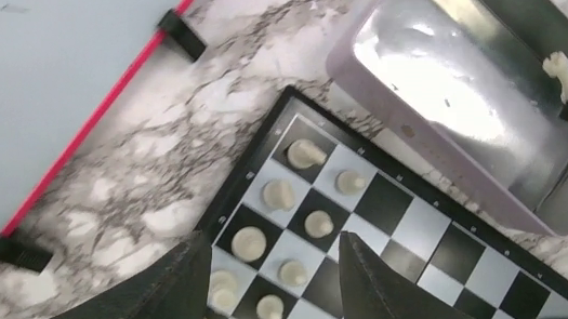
Centering the tool tip on the cream-white pawn at (x=306, y=155) calls for a sideways translation of 0.6 in to the right.
Depth-wise, along the approach, the board at (x=434, y=241) lies in front of the fingers by 3.5 in.
Relative to my fingers, the board at (x=434, y=241) is on my right.
Moving straight along its axis, the tool tip reaches the level of the cream-white pawn at (x=306, y=155) after 4.6 in.
